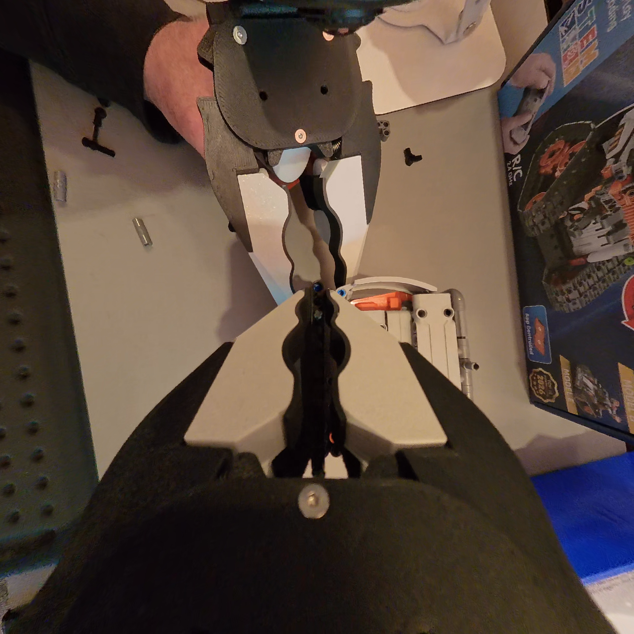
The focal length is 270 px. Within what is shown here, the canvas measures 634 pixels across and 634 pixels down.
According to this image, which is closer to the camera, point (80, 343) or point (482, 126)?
point (80, 343)

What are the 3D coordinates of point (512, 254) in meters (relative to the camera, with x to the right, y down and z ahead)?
(0.196, -0.063, 0.267)

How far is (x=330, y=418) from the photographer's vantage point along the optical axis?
0.457ft

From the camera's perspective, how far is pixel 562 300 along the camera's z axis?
21.9 centimetres

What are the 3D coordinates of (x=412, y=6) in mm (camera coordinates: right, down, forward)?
(91, -297, 254)

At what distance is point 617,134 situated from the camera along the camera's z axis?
172 millimetres

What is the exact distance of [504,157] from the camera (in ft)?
0.880

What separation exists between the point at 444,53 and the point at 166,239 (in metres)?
0.324

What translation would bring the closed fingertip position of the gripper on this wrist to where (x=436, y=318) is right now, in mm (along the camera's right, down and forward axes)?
(72, 16, 9)

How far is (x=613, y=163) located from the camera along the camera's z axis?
6.93 inches

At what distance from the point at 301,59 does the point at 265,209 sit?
6.7cm

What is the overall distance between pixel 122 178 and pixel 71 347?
15.3 centimetres

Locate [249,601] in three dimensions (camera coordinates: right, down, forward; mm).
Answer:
(-10, 41, 39)

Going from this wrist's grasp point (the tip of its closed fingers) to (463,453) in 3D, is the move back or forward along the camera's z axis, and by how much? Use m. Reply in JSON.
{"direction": "back", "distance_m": 0.091}

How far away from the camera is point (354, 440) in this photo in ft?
0.231

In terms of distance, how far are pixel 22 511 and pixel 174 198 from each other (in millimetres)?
277

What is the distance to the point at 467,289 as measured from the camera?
0.263 metres

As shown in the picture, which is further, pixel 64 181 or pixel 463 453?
pixel 64 181

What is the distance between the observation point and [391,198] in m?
0.258

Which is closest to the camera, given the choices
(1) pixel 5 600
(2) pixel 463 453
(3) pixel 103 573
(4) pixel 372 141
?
(3) pixel 103 573

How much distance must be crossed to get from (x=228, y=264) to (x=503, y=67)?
0.337m

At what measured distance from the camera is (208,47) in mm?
113

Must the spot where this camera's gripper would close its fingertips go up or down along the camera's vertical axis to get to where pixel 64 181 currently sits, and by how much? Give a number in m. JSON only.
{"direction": "up", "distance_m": 0.102}

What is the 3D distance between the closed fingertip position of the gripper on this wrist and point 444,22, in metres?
0.315

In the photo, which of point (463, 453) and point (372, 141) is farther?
point (372, 141)

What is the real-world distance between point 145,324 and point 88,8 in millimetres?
210

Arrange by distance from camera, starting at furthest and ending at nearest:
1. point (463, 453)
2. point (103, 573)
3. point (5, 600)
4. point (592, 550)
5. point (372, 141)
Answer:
point (5, 600), point (592, 550), point (372, 141), point (463, 453), point (103, 573)
